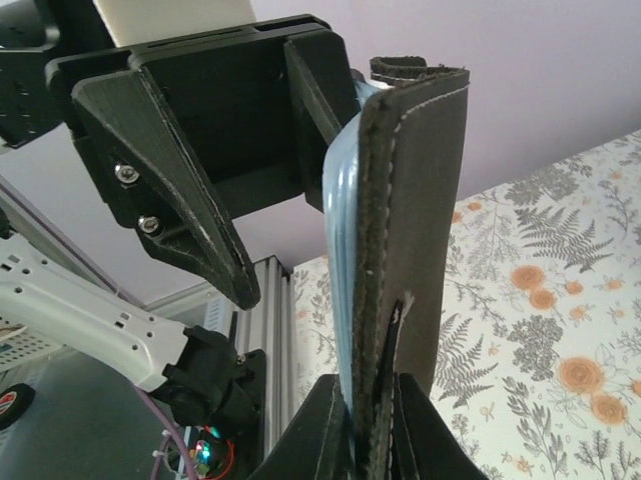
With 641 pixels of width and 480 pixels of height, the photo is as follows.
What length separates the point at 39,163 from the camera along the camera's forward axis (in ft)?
2.191

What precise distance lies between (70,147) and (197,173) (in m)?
0.639

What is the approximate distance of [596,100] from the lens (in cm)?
64.4

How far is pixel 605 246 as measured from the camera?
50.9 cm

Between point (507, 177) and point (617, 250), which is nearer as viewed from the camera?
point (617, 250)

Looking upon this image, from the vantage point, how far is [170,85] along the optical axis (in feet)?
0.473

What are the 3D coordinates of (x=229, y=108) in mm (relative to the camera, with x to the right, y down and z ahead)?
(-31, -46, 155)

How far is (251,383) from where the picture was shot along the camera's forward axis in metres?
0.583

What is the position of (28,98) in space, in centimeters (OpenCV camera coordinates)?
(-14.6, -7.1, 23.1)

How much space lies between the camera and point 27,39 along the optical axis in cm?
21.6

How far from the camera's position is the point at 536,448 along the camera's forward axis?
0.384m

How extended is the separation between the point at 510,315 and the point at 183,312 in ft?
1.832

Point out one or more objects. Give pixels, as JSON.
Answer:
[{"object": "wallet", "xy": [408, 200]}]

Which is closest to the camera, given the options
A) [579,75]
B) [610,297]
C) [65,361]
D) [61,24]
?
[61,24]

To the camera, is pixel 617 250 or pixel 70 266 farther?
pixel 70 266

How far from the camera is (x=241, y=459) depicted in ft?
1.659

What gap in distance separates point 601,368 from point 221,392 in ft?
1.310

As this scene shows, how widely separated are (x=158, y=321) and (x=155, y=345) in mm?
27
